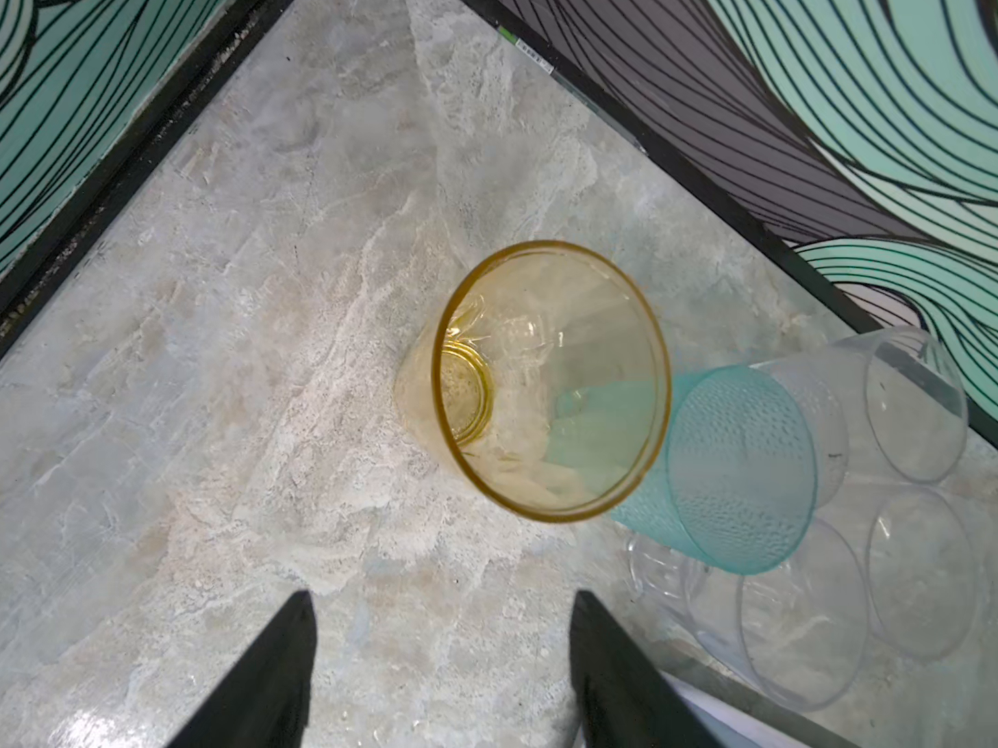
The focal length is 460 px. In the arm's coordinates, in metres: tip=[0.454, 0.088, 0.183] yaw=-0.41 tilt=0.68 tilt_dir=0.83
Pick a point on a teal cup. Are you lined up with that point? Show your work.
Teal cup: pixel (740, 468)
Spot straight below the gripper: (360, 499)
Error right in the picture ≈ 0.144 m
Error up in the picture ≈ 0.021 m
Picture right, in the arm's axes = (cos(yaw), sin(yaw)) = (cos(-0.41), sin(-0.41)) = (0.917, -0.399)
Picture up, in the arm's axes = (-sin(yaw), cos(yaw)) = (0.399, 0.917)
Move = error right × picture right + error up × picture up = 0.144 × (0.917, -0.399) + 0.021 × (0.399, 0.917) = (0.140, -0.038) m
Target = tip + move = (0.454, 0.088) + (0.140, -0.038) = (0.594, 0.050) m
Distance to move = √(0.140² + (-0.038)²) = 0.145 m
Lined up (within 0.02 m)? 0.145 ≥ 0.02, so no
